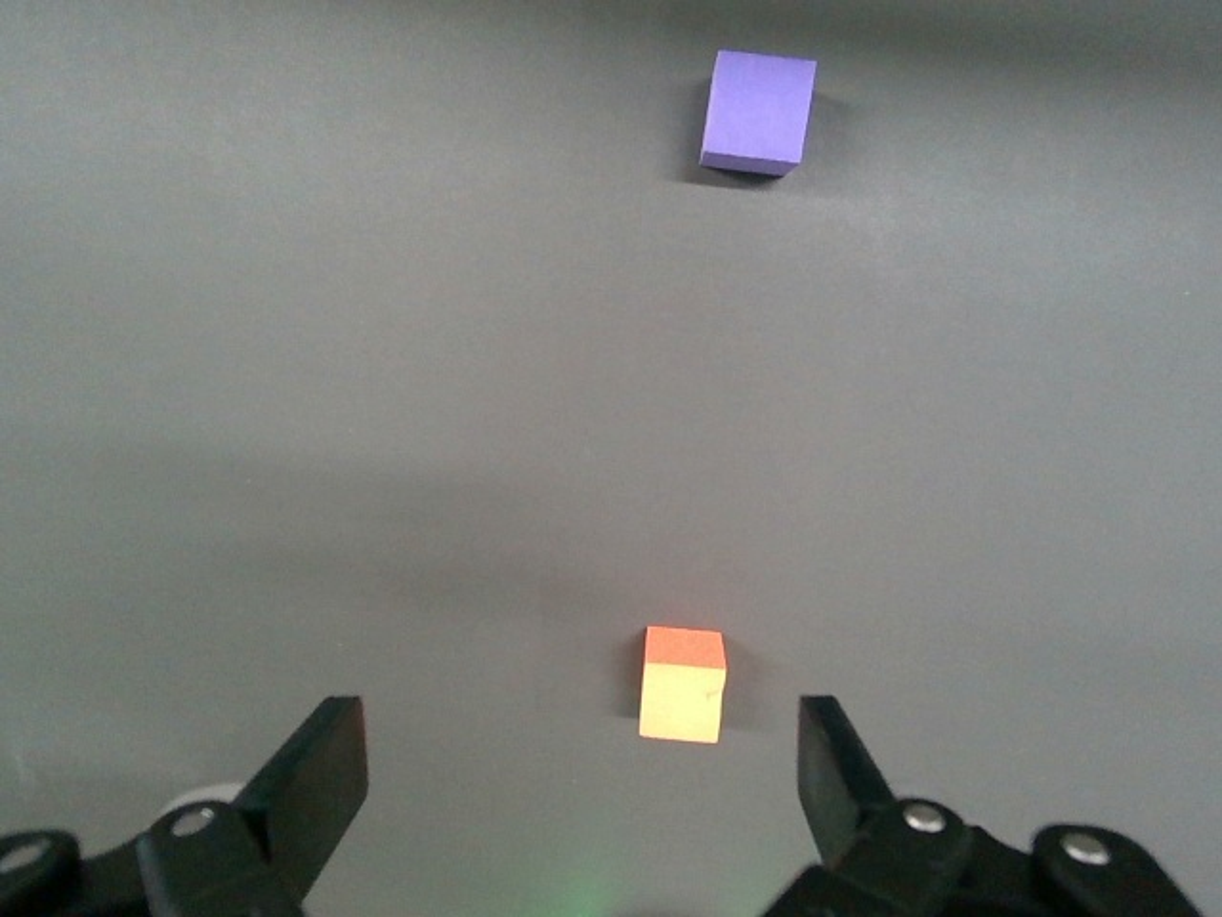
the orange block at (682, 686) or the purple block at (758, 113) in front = the purple block
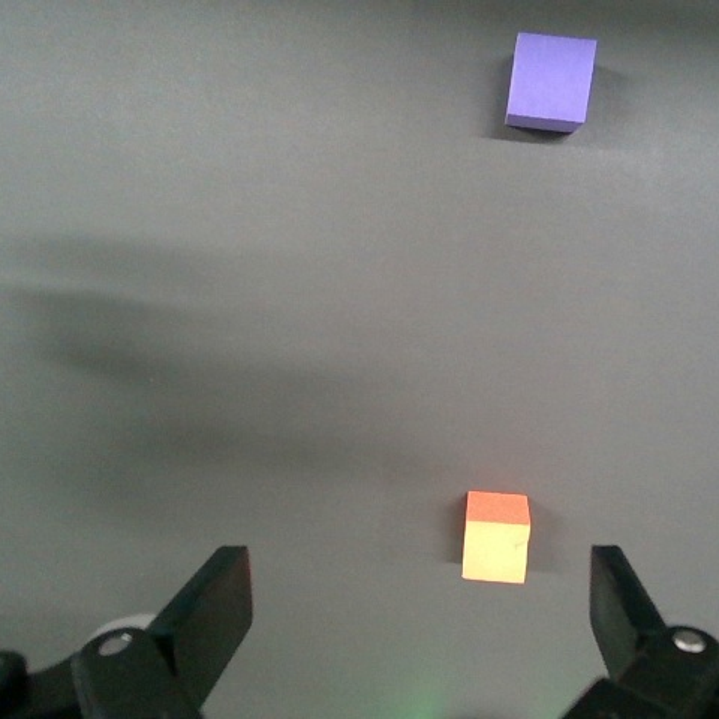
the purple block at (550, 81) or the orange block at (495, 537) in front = the purple block
